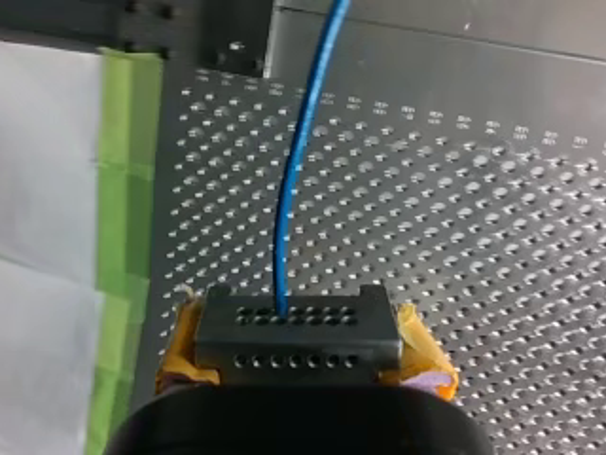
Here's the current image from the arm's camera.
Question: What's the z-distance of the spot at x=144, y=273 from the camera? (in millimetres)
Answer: 507 mm

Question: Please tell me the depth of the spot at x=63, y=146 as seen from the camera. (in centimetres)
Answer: 49 cm

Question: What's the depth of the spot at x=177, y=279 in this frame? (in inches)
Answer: 20 in

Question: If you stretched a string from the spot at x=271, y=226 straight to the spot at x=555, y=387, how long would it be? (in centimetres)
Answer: 26 cm

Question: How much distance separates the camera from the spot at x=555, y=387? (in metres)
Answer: 0.46 m

